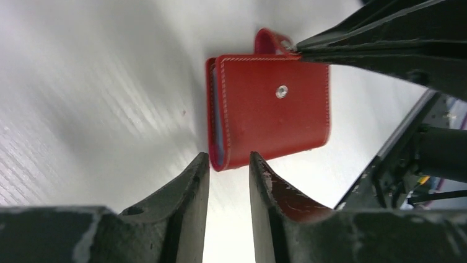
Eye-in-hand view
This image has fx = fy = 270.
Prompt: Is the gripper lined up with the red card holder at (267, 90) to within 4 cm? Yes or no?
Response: yes

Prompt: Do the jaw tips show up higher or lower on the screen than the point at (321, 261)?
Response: higher

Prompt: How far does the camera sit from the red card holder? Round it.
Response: 18 cm

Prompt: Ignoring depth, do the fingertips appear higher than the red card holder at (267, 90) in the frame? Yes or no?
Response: no

